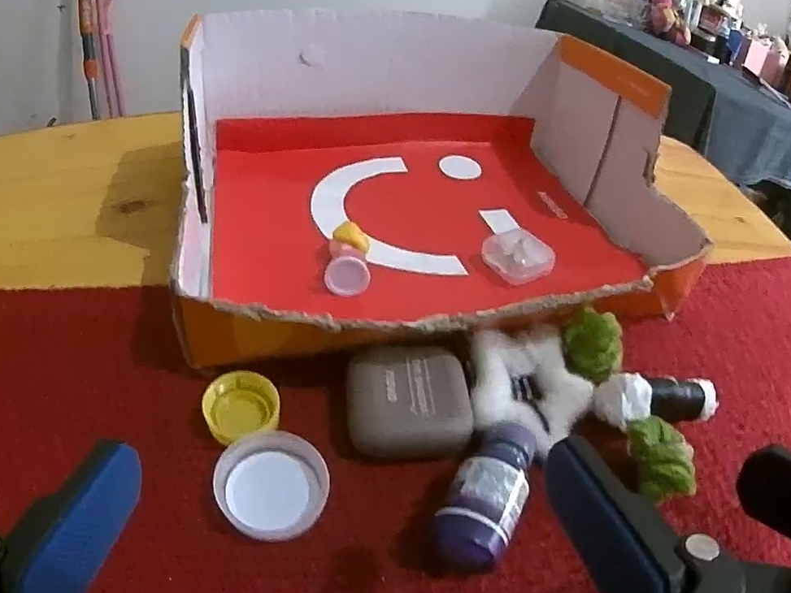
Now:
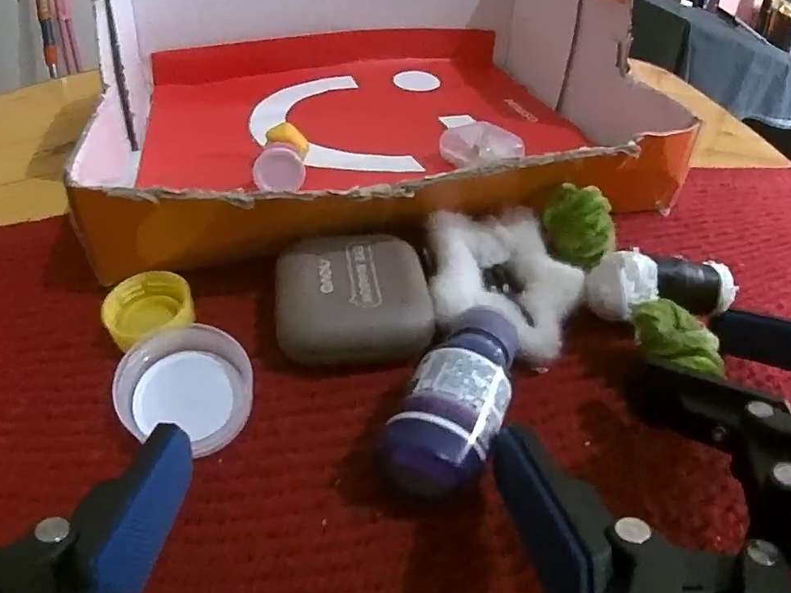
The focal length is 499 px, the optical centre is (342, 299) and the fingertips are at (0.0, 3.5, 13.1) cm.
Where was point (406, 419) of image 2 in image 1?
[451, 514]
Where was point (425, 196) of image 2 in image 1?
[474, 326]
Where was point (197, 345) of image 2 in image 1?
[282, 448]
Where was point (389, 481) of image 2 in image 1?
[436, 554]
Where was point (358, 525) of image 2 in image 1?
[410, 582]
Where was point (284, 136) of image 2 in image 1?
[349, 238]
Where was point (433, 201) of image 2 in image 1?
[479, 325]
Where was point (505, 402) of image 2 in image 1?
[523, 500]
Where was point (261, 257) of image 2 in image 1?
[332, 355]
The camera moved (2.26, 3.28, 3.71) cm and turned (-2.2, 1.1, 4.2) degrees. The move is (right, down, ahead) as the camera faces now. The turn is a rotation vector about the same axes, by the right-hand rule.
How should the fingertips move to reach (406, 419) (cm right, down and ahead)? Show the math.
Match in image 1: (451, 514)
Lens distortion: too large to triangulate
Depth ~ 11.5 cm
Right of the camera = (x - centre x) * depth / focal length = (406 - 342) * 11.5 / 499 = 1.5 cm
Down from the camera = (y - centre y) * depth / focal length = (419 - 299) * 11.5 / 499 = 2.8 cm
Offset = (right, down, depth) - fingertips = (1.5, 2.8, 11.5) - (0.0, 3.5, 13.1) = (1.5, -0.7, -1.6) cm
Between the fingers? maybe
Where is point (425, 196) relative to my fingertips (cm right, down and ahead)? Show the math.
Match in image 1: (474, 326)
Lens distortion: small
Corrected for the turn = (474, 326) rotated by (2.2, -1.1, -4.2) degrees = (465, 297)
Parallax in y = 297 - 196 = 101 px
Pixels from centre = 297 - 299 = -2 px
Depth = (focal length * move down - pixels from centre * move ahead) / parallax = (499 * 3.28 - (-2) * 3.71) / 101 = (1636.72 - (-7.42)) / 101 = 1644.14 / 101 = 16.3 cm
Right of the camera = (x - centre x) * depth / focal length = (425 - 342) * 16.3 / 499 = 2.7 cm
Down from the camera = (y - centre y) * depth / focal length = (196 - 299) * 16.3 / 499 = -3.4 cm
Offset = (right, down, depth) - fingertips = (2.7, -3.4, 16.3) - (0.0, 3.5, 13.1) = (2.7, -6.9, 3.2) cm
Between the fingers? no
